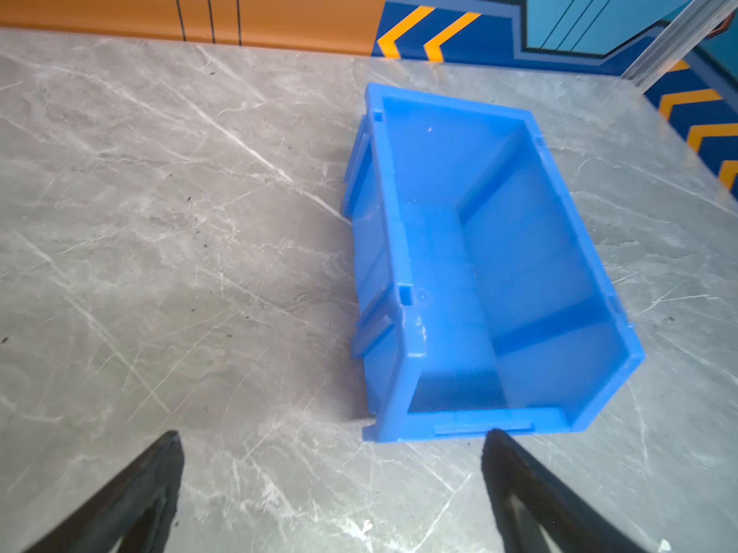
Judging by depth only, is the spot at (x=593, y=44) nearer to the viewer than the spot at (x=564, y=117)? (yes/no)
No.

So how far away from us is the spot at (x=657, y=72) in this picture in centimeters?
68 centimeters.

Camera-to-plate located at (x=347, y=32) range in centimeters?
Not in view.

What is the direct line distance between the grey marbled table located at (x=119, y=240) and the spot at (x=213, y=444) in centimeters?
18 centimeters.

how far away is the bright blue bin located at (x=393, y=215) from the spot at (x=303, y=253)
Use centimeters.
13 centimeters.

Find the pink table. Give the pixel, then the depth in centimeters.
Pink table not found.

